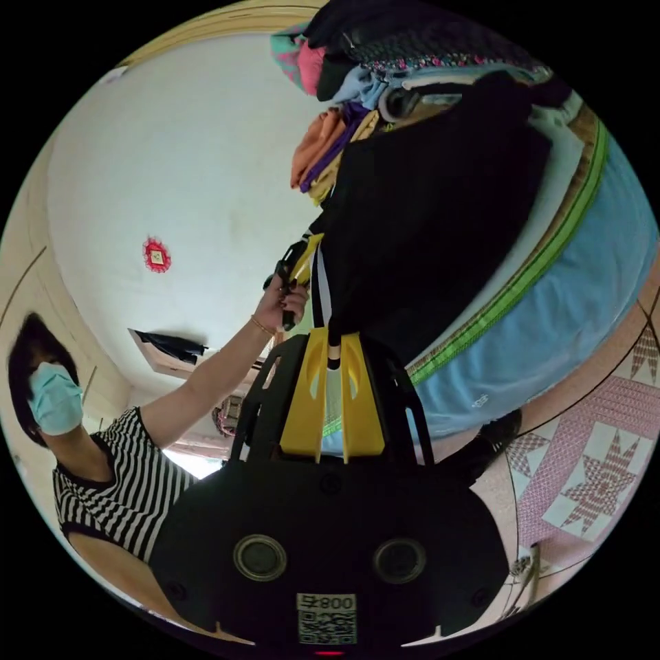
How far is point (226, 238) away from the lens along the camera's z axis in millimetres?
1045

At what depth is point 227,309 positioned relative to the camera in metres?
1.521

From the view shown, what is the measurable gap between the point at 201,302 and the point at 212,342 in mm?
599

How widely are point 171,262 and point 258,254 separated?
0.692 metres

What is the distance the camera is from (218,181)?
2.460 feet

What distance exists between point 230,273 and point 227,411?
222.6cm

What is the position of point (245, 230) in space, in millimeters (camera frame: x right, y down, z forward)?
(-548, -655, 1032)

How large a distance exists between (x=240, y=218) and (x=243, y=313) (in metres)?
0.827

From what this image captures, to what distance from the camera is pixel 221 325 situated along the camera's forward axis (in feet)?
5.449

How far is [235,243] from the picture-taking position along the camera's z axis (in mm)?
1087

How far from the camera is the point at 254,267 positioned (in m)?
1.257

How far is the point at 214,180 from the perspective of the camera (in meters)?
0.737

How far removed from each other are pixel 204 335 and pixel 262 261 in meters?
1.099

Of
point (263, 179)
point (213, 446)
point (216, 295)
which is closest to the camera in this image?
point (263, 179)

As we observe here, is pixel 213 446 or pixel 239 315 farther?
pixel 213 446

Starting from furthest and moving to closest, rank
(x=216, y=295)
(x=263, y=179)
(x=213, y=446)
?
(x=213, y=446) → (x=216, y=295) → (x=263, y=179)

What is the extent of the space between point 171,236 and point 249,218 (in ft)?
1.908

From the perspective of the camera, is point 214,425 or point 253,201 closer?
point 253,201

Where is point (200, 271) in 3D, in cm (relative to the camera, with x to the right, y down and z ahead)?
(-98.0, -47.0, 118.3)

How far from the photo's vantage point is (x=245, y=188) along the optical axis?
82.8 centimetres

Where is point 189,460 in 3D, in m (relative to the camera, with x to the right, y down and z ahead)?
(-2.672, 2.313, 2.540)

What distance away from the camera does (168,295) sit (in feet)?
4.152

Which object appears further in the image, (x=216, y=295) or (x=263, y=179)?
(x=216, y=295)
